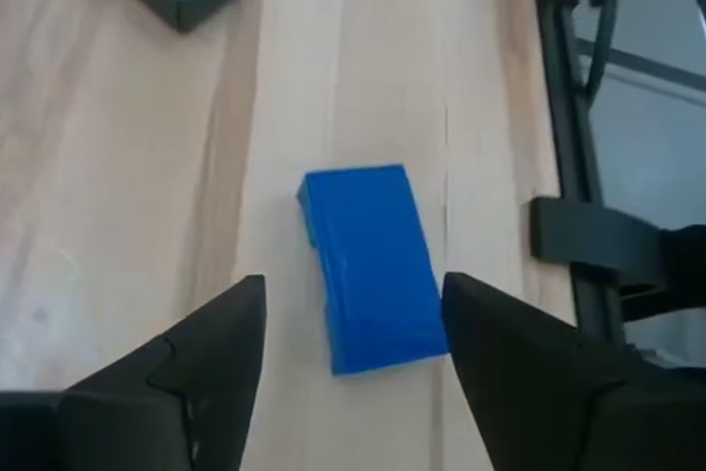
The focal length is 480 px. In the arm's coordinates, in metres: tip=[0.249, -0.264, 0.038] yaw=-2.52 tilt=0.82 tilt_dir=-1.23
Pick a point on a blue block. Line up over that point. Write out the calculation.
Blue block: at (373, 266)
Spot straight below the gripper: (299, 337)
Gap right in the picture ≈ 0.019 m
Gap up in the picture ≈ 0.020 m
Picture right, in the arm's axes = (cos(yaw), sin(yaw)) = (cos(-2.52), sin(-2.52)) = (-0.813, -0.582)
Picture up, in the arm's axes = (-sin(yaw), cos(yaw)) = (0.582, -0.813)
Move = gap right × picture right + gap up × picture up = 0.019 × (-0.813, -0.582) + 0.020 × (0.582, -0.813) = (-0.004, -0.027) m
Goal = tip + move = (0.249, -0.264) + (-0.004, -0.027) = (0.245, -0.291) m
Length of the move = √((-0.004)² + (-0.027)²) = 0.027 m
Lined up to begin with (within 0.02 m)? 0.027 ≥ 0.02, so no
